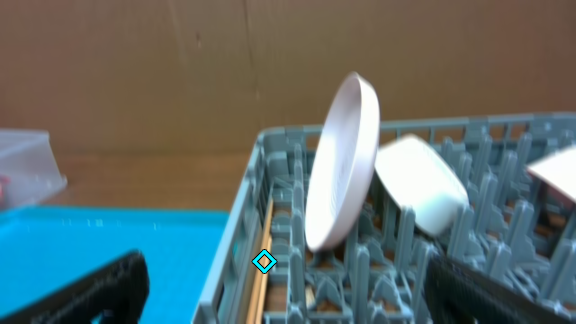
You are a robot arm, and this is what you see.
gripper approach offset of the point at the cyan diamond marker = 6.8 inches
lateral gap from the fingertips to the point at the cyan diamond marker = Left: 1.0 inches
